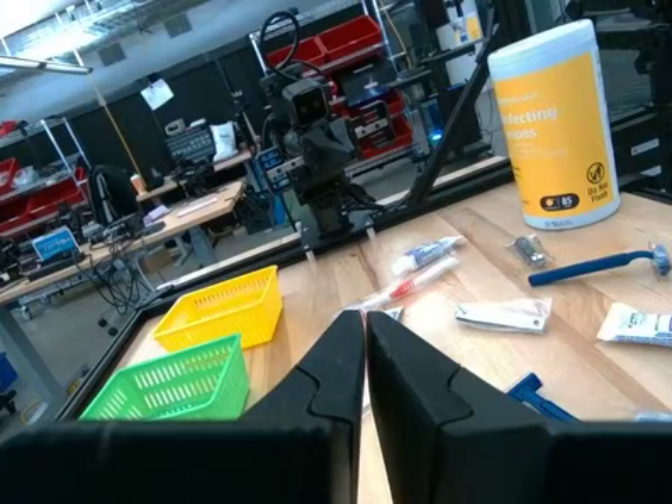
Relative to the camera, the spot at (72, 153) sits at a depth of four hundred fifty-seven centimetres.
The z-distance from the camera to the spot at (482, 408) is six centimetres.
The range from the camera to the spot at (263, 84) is sixty-one centimetres.
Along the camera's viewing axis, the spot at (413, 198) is seventy-six centimetres out.
